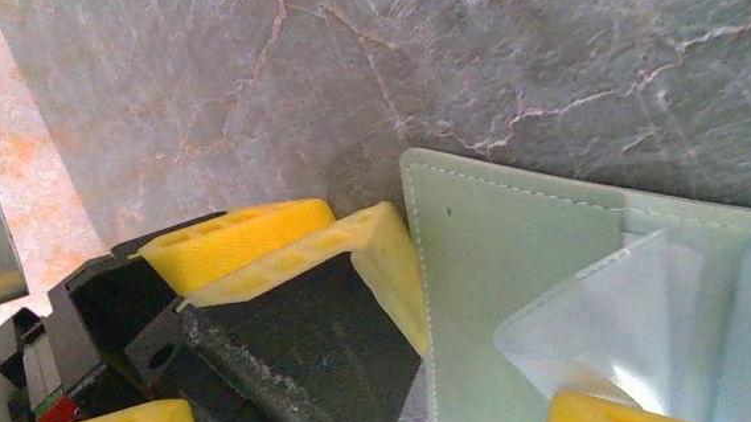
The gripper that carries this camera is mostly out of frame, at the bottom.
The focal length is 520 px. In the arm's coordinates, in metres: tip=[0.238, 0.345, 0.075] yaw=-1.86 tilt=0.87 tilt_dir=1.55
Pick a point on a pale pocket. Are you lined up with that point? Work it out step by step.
Pale pocket: at (595, 306)
Going straight down, the gripper lands at: (535, 282)
Gap right in the picture ≈ 0.014 m
Gap up in the picture ≈ 0.003 m
Picture right, in the arm's axes = (cos(yaw), sin(yaw)) = (cos(-1.86), sin(-1.86)) = (-0.285, -0.958)
Picture up, in the arm's axes = (-sin(yaw), cos(yaw)) = (0.958, -0.285)
Move = gap right × picture right + gap up × picture up = 0.014 × (-0.285, -0.958) + 0.003 × (0.958, -0.285) = (-0.001, -0.014) m
New position = tip + move = (0.238, 0.345) + (-0.001, -0.014) = (0.237, 0.331) m
Length of the move = √((-0.001)² + (-0.014)²) = 0.014 m
Lined up (within 0.02 m)? 0.014 < 0.02, so yes
